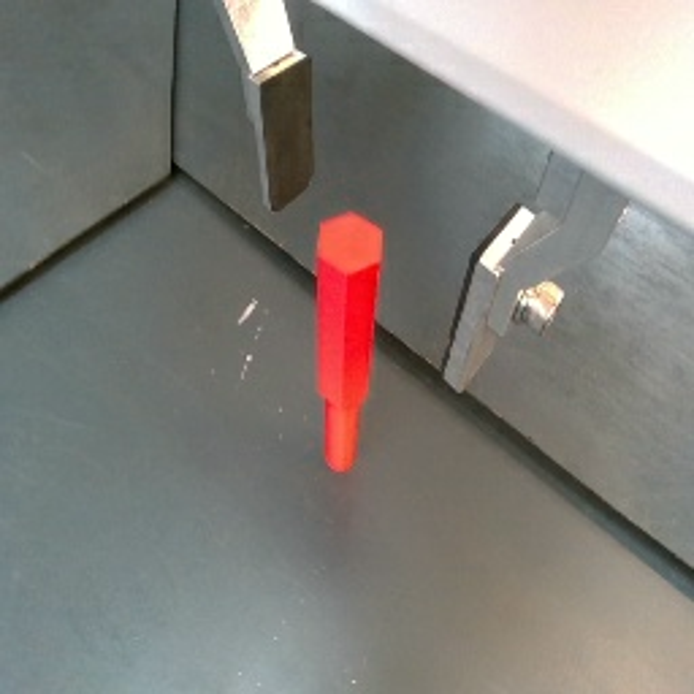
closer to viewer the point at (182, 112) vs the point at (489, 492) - the point at (489, 492)
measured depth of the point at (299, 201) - 267 millimeters
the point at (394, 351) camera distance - 244 millimeters
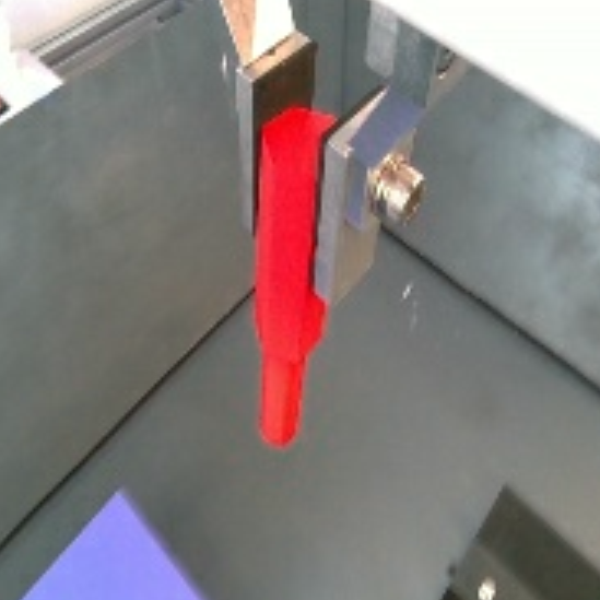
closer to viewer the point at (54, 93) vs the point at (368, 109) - the point at (368, 109)
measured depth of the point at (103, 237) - 441 millimeters
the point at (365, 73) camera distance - 593 millimeters
